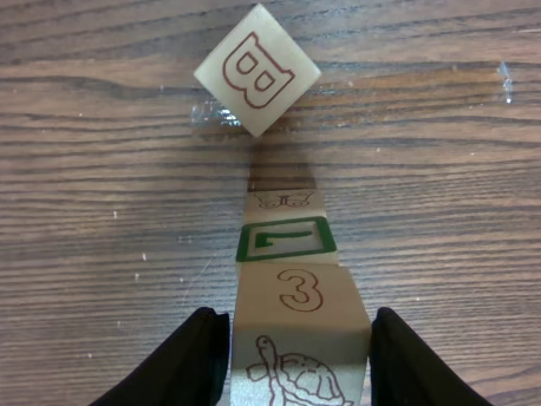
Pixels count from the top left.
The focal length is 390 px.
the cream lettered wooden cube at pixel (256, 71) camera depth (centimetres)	12
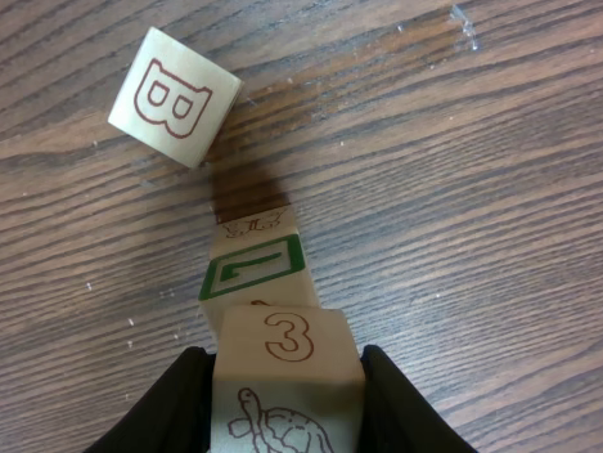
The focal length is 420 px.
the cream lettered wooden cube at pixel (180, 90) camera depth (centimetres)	12
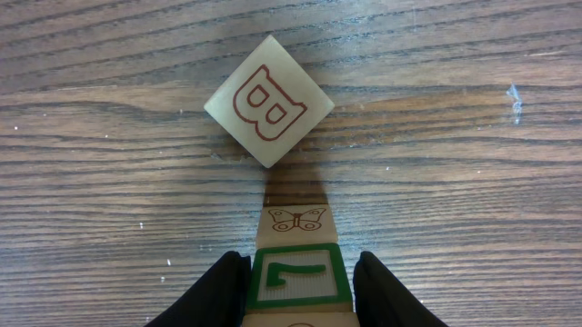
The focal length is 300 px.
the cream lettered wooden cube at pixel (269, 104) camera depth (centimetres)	9
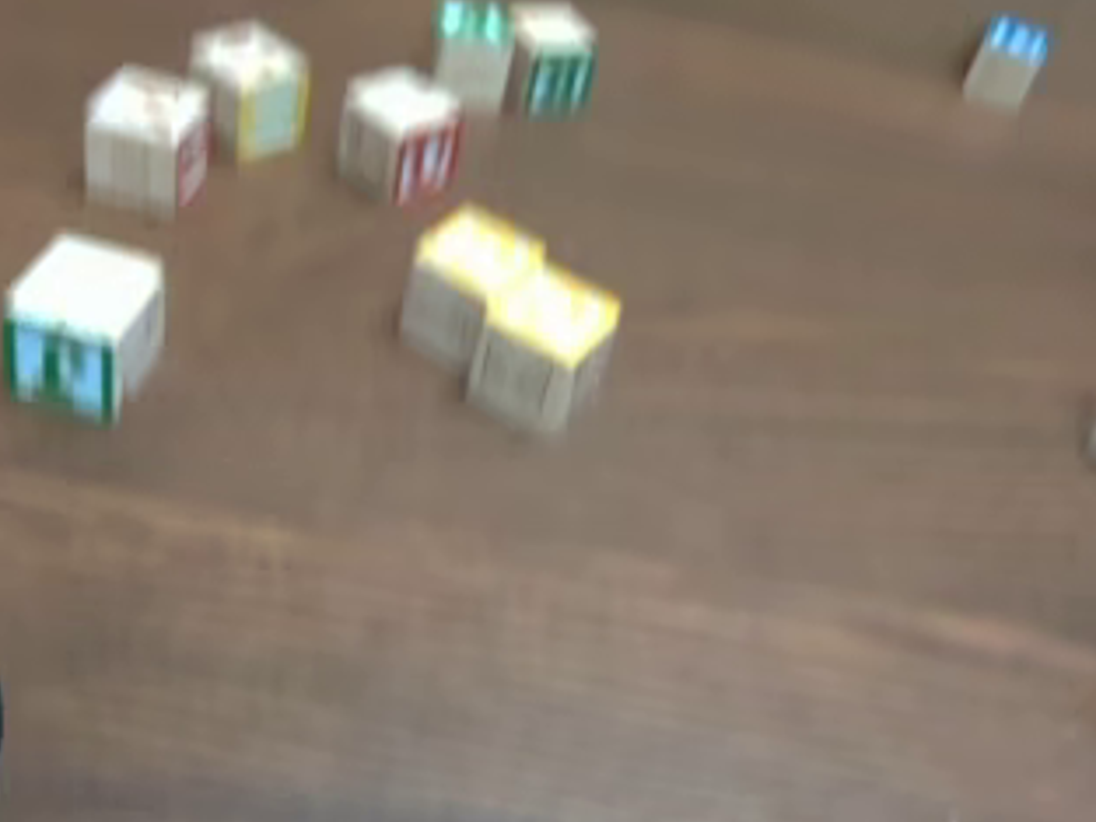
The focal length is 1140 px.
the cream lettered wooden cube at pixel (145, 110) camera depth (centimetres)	36
